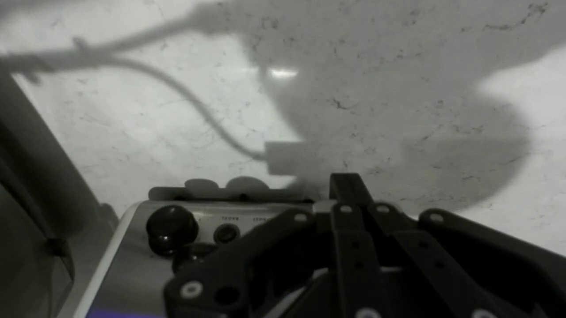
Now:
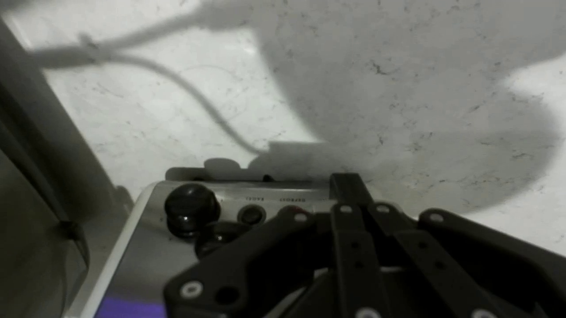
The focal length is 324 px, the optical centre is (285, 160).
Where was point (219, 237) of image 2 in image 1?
[194, 257]
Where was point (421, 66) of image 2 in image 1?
[375, 102]
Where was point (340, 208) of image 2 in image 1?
on the gripper
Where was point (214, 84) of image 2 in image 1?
[193, 115]
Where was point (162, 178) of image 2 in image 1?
[145, 198]
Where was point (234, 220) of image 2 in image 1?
[210, 239]
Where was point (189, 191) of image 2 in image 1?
[170, 211]
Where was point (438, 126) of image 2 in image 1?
[395, 153]
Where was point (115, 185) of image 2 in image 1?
[100, 203]
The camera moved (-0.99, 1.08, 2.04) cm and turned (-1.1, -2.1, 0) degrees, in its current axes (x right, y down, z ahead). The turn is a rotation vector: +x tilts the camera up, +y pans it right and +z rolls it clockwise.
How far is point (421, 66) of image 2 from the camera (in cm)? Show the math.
Match in image 1: (375, 102)
Lens distortion: small
Without the rotation = (375, 102) rotated by (1.1, 2.1, 0) degrees = (388, 95)
Disparity in x = 388 - 421 = -33 px
Pixels from centre = 388 - 285 = 103 px
Depth = (focal length * move right - pixels from centre * move ahead) / disparity = (324 * (-0.99) - 103 * 2.04) / (-33) = (-320.76 - 210.12) / (-33) = -530.88 / (-33) = 16.1 cm
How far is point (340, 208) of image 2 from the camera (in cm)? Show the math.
Match in image 1: it moves with the camera, so can't triangulate
Estimated depth ≈ 12.7 cm
